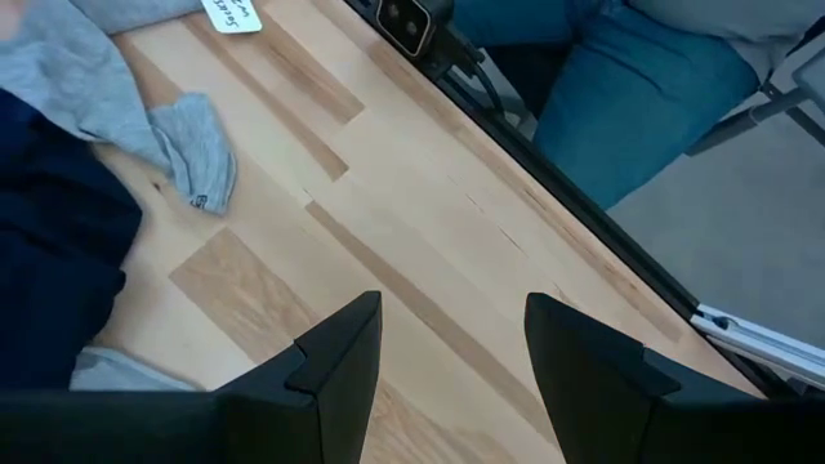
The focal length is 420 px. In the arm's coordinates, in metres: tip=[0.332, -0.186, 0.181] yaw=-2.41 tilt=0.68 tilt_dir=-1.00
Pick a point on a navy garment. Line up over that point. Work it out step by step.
Navy garment: at (70, 212)
Going straight down, the gripper lands at: (399, 348)
Offset right in the image ≈ -0.191 m
Offset up in the image ≈ 0.070 m
Image right, in the arm's axes = (cos(yaw), sin(yaw)) = (cos(-2.41), sin(-2.41)) = (-0.744, -0.668)
Image up, in the arm's axes = (-sin(yaw), cos(yaw)) = (0.668, -0.744)
Move = offset right × image right + offset up × image up = -0.191 × (-0.744, -0.668) + 0.070 × (0.668, -0.744) = (0.189, 0.076) m
Goal = tip + move = (0.332, -0.186) + (0.189, 0.076) = (0.521, -0.110) m
Length of the move = √(0.189² + 0.076²) = 0.204 m
Already lined up (within 0.02 m)? 0.204 ≥ 0.02, so no
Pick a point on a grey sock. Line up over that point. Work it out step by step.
Grey sock: at (65, 70)
Going straight down, the gripper lands at: (399, 348)
Offset right in the image ≈ -0.211 m
Offset up in the image ≈ 0.159 m
Image right, in the arm's axes = (cos(yaw), sin(yaw)) = (cos(-2.41), sin(-2.41)) = (-0.744, -0.668)
Image up, in the arm's axes = (-sin(yaw), cos(yaw)) = (0.668, -0.744)
Move = offset right × image right + offset up × image up = -0.211 × (-0.744, -0.668) + 0.159 × (0.668, -0.744) = (0.263, 0.023) m
Goal = tip + move = (0.332, -0.186) + (0.263, 0.023) = (0.595, -0.163) m
Length of the move = √(0.263² + 0.023²) = 0.264 m
Already lined up (within 0.02 m)? 0.264 ≥ 0.02, so no
